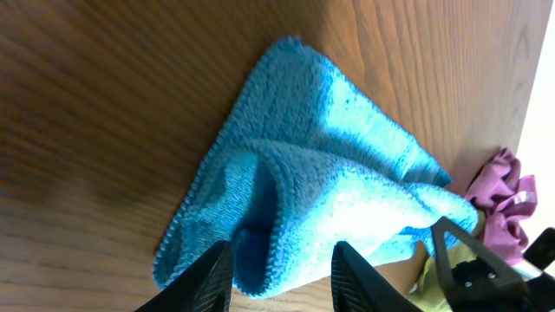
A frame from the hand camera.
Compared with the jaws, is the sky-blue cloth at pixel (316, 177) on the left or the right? The lateral correction needed for the sky-blue cloth at pixel (316, 177) is to the right.
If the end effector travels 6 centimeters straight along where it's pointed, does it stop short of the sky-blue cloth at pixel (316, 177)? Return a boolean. false
